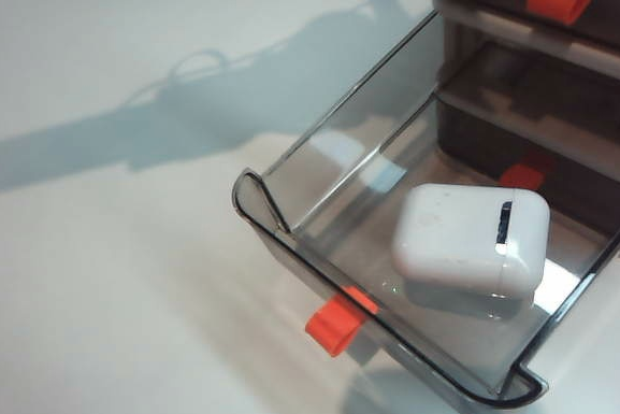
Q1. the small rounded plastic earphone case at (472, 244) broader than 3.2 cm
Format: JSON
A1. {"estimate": true}

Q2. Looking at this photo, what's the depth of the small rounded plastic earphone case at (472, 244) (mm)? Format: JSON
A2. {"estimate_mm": 178}

